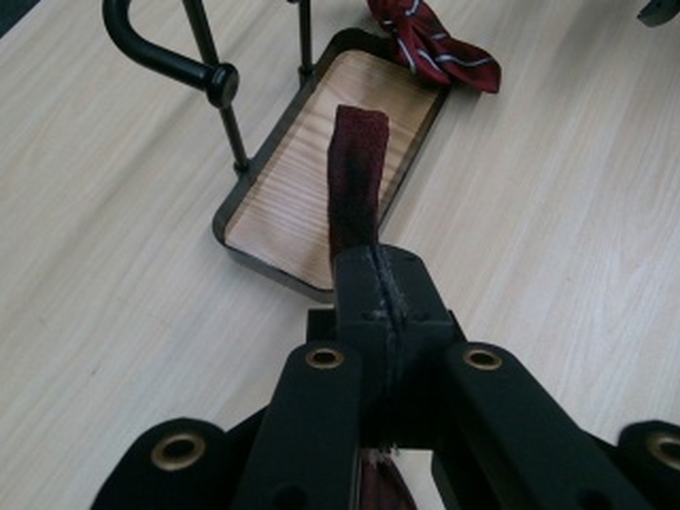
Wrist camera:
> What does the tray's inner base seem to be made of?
Wood
> Could you estimate how far the wood-lined tray located at (309, 200) is from the camera, in centimetres? Roughly is fine. Write numbers in words.
Thirty-two centimetres.
> is point (411, 156) further away than 19 centimetres from cam
Answer yes or no.
Yes.
> Can you tell how far point (71, 164) is from the camera, in centimetres? Roughly is fine. Write numbers in words.
Thirty-five centimetres.
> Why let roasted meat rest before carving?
Resting helps the meat keep its juices when it is cut.
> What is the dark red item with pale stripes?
A bow tie
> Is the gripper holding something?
Yes, a dark red strip
